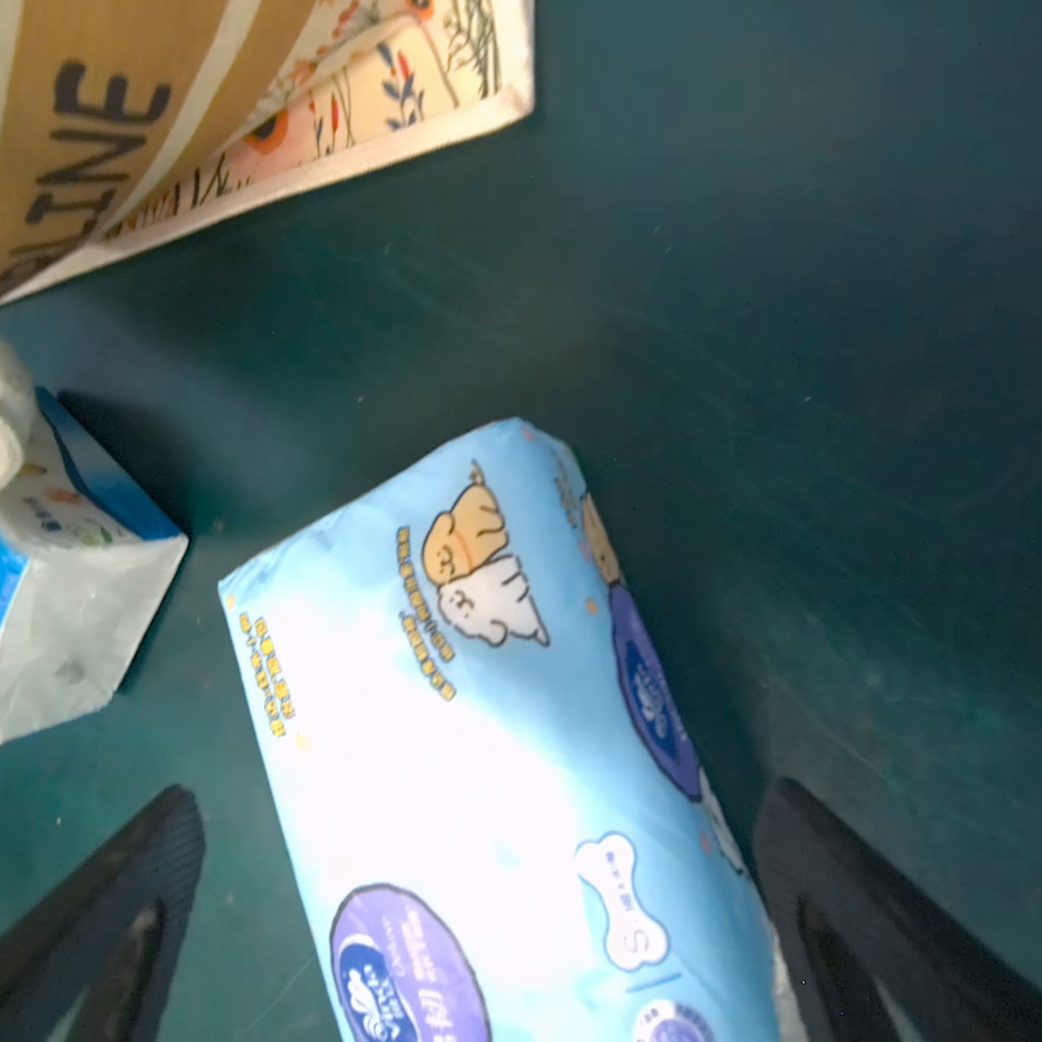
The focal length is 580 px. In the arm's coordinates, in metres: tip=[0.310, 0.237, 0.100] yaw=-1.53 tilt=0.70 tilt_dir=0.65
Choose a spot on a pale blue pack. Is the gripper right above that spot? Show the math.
Pale blue pack: at (489, 721)
Where the gripper would land: (527, 775)
Offset right in the image: about -0.009 m
Offset up in the image: about 0.009 m
Image right, in the arm's axes = (cos(yaw), sin(yaw)) = (cos(-1.53), sin(-1.53)) = (0.041, -0.999)
Image up, in the arm's axes = (-sin(yaw), cos(yaw)) = (0.999, 0.041)
Move = offset right * image right + offset up * image up = -0.009 * (0.041, -0.999) + 0.009 * (0.999, 0.041) = (0.009, 0.009) m
New position = tip + move = (0.310, 0.237) + (0.009, 0.009) = (0.319, 0.246) m
Length of the move = sqrt(0.009^2 + 0.009^2) = 0.013 m
Lined up (within 0.02 m)? 0.013 < 0.02, so yes
